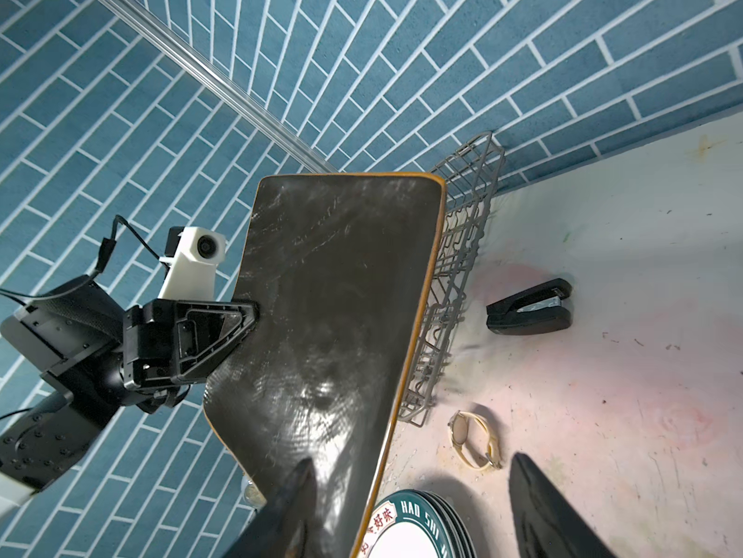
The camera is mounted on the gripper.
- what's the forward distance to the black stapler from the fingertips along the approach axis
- About 251 mm.
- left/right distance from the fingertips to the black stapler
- 141 mm right.
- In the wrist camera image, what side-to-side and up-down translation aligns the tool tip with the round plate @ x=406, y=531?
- 1 mm left, then 283 mm down.
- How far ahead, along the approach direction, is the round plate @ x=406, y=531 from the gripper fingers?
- About 132 mm.
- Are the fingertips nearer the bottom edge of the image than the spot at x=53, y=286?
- Yes.
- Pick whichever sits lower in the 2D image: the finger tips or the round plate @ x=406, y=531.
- The round plate @ x=406, y=531.
